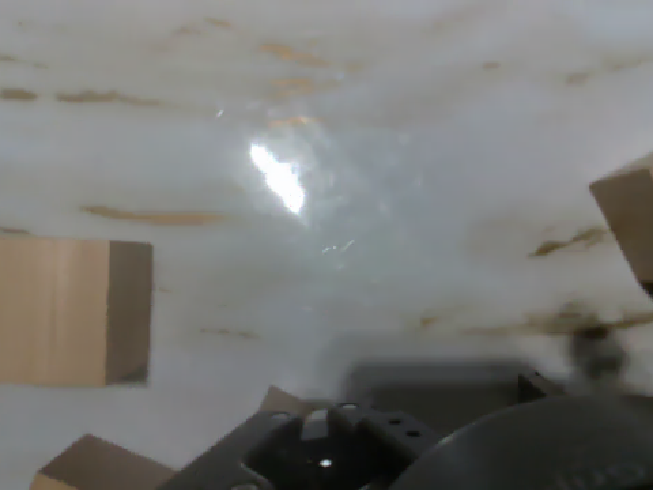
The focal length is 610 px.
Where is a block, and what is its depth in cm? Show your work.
Location: (56, 290)
Edges: (54, 383), (60, 238)
Size in the image = sqrt((60 - 54)^2 + (383 - 238)^2) = 145 px
Real size: about 5.9 cm
Depth = focal length * real size / size in the image = 610 * 5.9 / 145 = 24.8 cm
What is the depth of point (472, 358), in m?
0.315
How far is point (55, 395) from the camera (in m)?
0.309
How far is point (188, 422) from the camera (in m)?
0.310
